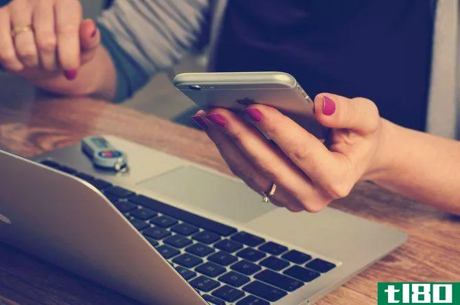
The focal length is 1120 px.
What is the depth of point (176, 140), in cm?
84.0
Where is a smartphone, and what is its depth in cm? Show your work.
Position in the image: (252, 94)
Endpoints: (174, 79), (312, 106)
Apparent size = √((312 − 174)² + (106 − 79)²) = 141 px
Real size ≈ 7.6 cm
Depth = focal length × real size ÷ apparent size = 1120 × 7.6 ÷ 141 = 60.4 cm
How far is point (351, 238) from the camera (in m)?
0.68
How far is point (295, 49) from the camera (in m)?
0.96
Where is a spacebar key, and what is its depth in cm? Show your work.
Position in the image: (184, 215)
Endpoints: (132, 197), (235, 232)
Apparent size = √((235 − 132)² + (232 − 197)²) = 109 px
Real size ≈ 6.7 cm
Depth = focal length × real size ÷ apparent size = 1120 × 6.7 ÷ 109 = 68.8 cm
